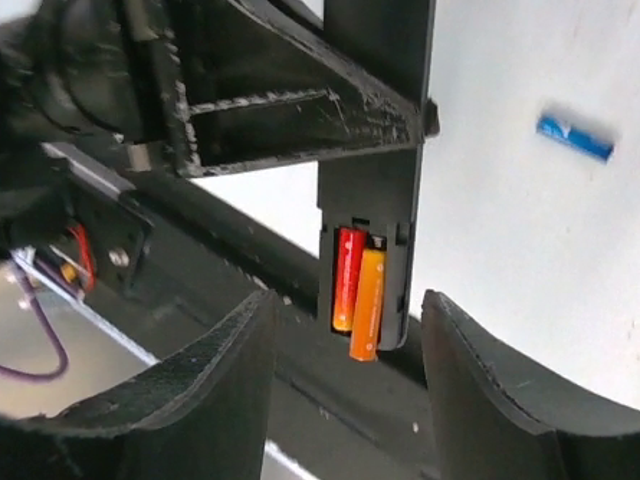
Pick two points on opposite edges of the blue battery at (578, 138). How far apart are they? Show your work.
Physical size ≈ 4.4 cm
Opposite edges: (538, 121), (611, 153)
Apparent size = √((611 - 538)² + (153 - 121)²) = 80 px
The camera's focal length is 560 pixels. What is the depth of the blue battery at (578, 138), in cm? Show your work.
Distance = focal length × physical size / apparent size = 560 × 4.4 / 80 = 30.8 cm
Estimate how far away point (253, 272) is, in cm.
43.1
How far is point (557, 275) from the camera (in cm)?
33.9
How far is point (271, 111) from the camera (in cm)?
19.9
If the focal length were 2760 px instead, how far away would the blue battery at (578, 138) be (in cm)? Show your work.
Distance = focal length × physical size / apparent size = 2760 × 4.4 / 80 = 151.8 cm
